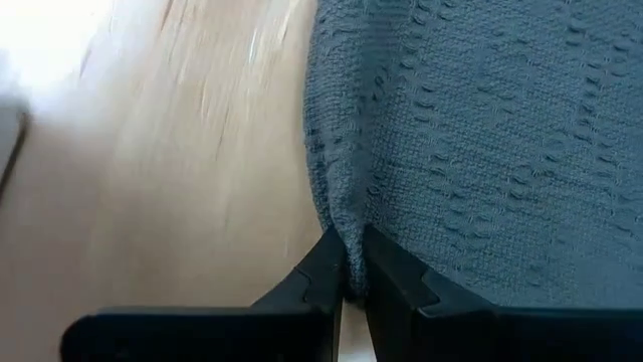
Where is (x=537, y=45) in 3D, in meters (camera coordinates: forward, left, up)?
(0.118, -0.078, 0.051)

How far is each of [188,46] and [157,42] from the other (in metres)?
0.010

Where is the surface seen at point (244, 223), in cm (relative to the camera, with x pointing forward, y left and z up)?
(10.5, 2.6, -1.3)

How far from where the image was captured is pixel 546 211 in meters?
0.114

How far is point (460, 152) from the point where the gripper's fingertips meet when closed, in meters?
0.047

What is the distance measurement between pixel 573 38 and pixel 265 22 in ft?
0.371

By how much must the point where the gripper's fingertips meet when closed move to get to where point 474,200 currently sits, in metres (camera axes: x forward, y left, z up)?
(0.001, -0.041, 0.014)

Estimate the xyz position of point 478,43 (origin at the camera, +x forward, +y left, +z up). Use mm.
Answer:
(115, -55, 50)

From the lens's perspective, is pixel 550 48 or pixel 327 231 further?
pixel 550 48

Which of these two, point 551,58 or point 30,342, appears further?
point 551,58

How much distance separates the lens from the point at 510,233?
0.365ft

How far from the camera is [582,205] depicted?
0.116 m

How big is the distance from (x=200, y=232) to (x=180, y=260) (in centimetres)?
1.1

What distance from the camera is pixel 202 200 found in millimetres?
104

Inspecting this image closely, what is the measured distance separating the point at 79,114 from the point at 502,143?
0.466 ft

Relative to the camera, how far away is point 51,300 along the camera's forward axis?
97 millimetres

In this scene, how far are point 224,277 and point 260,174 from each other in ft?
0.113

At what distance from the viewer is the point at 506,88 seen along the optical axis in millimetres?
116

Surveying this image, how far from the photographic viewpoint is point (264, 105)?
0.109 m

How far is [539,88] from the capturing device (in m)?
0.118

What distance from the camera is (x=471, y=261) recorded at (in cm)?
10.8

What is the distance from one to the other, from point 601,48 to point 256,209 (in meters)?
0.140

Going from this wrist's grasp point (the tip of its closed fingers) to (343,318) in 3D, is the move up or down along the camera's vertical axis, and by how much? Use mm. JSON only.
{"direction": "down", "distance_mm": 21}

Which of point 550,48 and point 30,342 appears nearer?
point 30,342

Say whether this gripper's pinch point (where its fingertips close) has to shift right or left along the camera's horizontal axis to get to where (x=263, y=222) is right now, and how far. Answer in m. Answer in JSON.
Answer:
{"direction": "left", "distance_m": 0.030}
